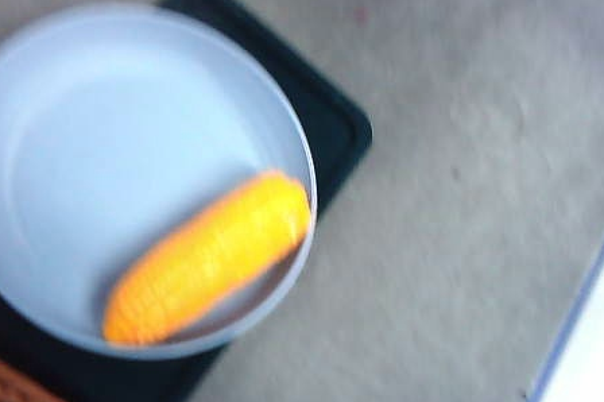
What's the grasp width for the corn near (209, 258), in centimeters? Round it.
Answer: 5 cm
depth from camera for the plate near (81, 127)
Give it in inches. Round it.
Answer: 15 in
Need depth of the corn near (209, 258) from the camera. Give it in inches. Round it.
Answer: 13 in
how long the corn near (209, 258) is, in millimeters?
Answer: 143 mm
